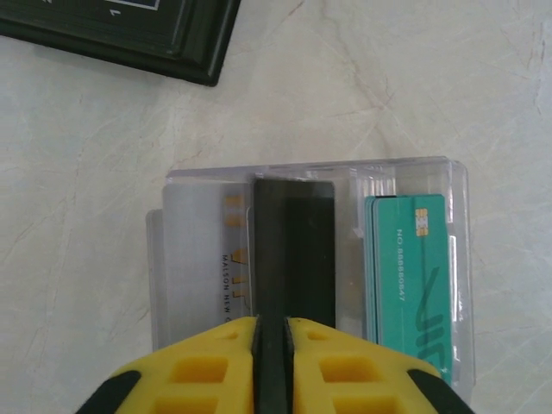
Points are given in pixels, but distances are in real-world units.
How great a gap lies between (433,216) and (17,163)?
249mm

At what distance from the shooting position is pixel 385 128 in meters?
0.165

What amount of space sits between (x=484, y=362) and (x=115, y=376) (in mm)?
165

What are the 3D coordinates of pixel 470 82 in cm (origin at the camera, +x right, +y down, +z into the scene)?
(9.3, -5.8, 15.6)

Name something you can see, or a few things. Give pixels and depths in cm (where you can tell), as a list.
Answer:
- dark card (293, 250): 12.0 cm
- clear tray (457, 172)

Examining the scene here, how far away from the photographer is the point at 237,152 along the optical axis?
183 mm

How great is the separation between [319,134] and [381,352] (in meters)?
0.123

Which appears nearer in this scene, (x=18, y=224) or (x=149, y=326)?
(x=149, y=326)

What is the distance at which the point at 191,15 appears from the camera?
148 millimetres

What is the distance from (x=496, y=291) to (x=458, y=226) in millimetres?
34

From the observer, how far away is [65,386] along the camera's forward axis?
214 millimetres

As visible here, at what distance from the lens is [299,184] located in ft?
0.398

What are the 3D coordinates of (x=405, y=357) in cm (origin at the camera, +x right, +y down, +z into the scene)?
(2.7, 3.0, 6.8)

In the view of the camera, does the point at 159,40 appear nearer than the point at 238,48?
Yes

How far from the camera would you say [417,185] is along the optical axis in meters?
0.159

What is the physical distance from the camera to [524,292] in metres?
0.152

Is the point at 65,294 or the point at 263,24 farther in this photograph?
the point at 65,294

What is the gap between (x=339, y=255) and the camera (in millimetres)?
128
